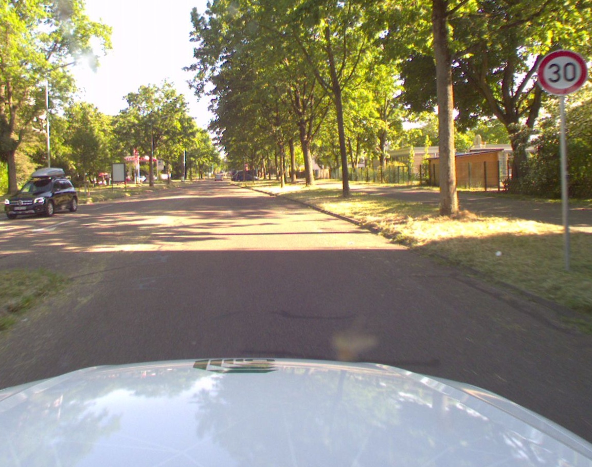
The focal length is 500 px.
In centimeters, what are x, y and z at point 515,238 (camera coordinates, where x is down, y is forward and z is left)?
(3, 971, -384)

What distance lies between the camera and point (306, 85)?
4128cm

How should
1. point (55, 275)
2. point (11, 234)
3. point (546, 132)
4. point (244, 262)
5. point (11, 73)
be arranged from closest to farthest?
point (55, 275), point (244, 262), point (11, 234), point (546, 132), point (11, 73)

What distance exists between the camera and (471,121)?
30.2m

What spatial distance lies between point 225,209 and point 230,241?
10025mm

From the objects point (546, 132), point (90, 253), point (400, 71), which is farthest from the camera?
point (400, 71)

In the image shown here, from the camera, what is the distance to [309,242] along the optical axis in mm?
10808

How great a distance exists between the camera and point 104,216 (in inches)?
731

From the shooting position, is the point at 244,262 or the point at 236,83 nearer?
the point at 244,262

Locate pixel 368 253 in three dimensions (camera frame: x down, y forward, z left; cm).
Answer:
(31, 942, -121)

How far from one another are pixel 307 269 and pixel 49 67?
36157mm

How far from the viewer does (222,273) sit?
25.0ft

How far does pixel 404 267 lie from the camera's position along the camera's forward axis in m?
8.11

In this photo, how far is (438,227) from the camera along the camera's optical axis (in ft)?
37.4

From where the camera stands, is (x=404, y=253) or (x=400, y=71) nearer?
(x=404, y=253)

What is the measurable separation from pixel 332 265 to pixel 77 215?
15.2 metres

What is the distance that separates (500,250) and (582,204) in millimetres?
9649

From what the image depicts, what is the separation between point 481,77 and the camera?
83.7 feet

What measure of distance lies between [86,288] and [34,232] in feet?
27.3

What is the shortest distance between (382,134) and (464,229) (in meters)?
41.0

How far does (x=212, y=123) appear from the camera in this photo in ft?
131

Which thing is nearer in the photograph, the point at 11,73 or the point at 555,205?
the point at 555,205

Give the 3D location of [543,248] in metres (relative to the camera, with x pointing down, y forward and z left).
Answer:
(0.19, 8.80, -3.90)
